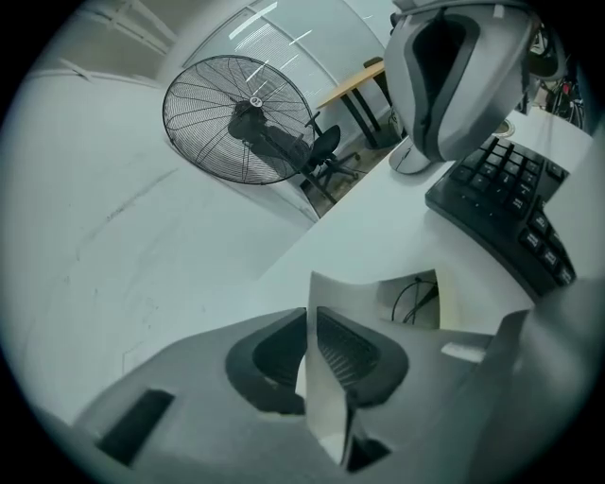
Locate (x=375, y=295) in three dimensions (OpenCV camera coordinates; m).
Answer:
(0.067, 0.053, 0.124)

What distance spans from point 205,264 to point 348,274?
248 mm

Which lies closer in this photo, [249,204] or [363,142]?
[249,204]

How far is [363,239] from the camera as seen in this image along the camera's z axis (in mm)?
164

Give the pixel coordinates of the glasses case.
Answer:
(328, 384)

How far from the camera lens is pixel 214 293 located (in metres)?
0.210

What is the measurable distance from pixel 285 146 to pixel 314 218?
0.605 metres

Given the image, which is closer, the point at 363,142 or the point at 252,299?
the point at 252,299

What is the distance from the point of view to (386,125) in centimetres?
138.7

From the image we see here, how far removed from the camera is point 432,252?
10.2 cm

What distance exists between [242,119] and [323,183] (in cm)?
129.5

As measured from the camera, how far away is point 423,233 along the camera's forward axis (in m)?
0.115

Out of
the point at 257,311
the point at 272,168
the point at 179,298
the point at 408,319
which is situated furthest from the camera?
the point at 272,168

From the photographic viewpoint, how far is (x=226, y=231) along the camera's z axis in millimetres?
336

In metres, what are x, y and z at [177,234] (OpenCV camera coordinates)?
(-0.245, -0.010, 0.219)

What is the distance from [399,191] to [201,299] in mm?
320

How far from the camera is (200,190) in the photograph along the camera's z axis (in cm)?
35.3

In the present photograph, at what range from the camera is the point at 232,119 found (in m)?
0.497
